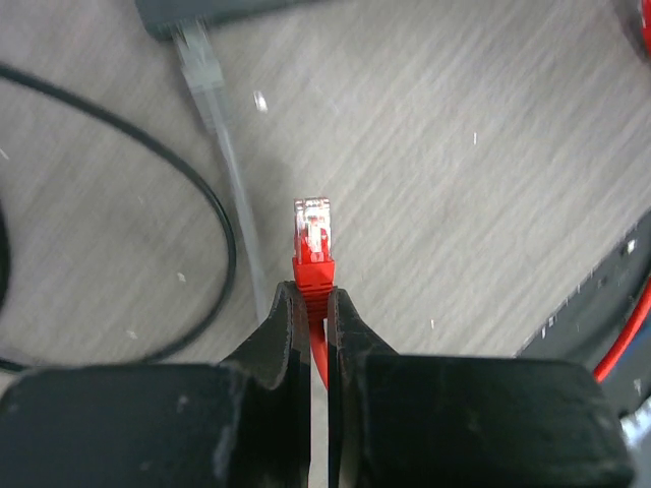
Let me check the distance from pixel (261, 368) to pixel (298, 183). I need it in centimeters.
10.9cm
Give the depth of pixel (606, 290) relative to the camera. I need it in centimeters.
22.3cm
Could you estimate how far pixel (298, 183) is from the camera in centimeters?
17.0cm
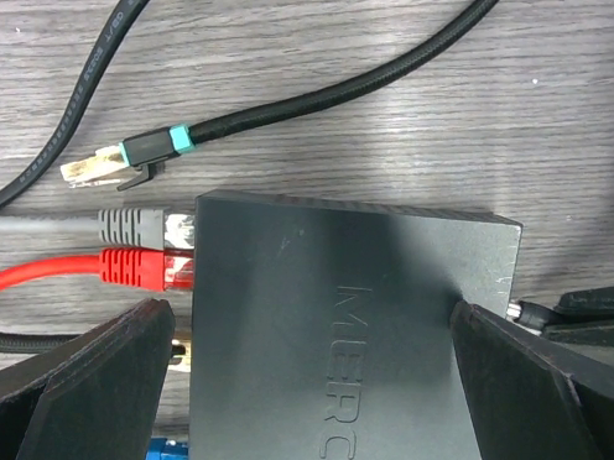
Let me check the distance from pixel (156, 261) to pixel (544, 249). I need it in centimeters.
13.4cm
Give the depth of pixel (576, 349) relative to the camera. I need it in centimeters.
14.8cm
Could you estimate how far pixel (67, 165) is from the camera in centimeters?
15.9cm
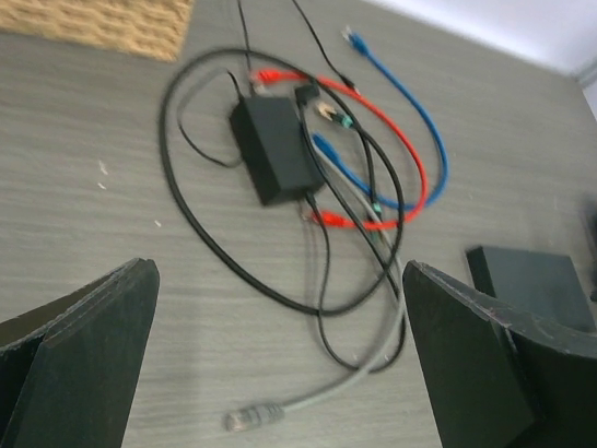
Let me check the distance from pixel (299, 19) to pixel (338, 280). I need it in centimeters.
35.4cm
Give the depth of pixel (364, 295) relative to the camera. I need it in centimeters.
41.1cm
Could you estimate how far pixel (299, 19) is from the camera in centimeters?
55.6cm
